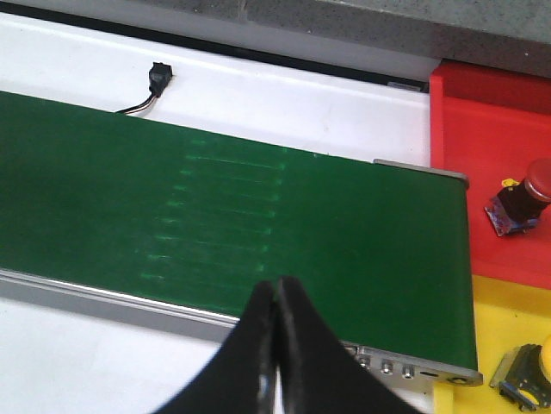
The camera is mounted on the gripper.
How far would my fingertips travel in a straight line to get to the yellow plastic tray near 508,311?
around 0.317 meters

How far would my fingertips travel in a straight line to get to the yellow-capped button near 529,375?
around 0.267 meters

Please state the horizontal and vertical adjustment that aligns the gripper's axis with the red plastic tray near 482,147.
right 0.218 meters; down 0.039 meters

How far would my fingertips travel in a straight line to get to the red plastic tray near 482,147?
around 0.414 meters

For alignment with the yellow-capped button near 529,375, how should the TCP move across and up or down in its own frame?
right 0.174 meters; down 0.149 meters

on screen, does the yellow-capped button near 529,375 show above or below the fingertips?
below

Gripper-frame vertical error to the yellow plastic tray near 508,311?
down 0.145 meters

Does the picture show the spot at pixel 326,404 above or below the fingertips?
below

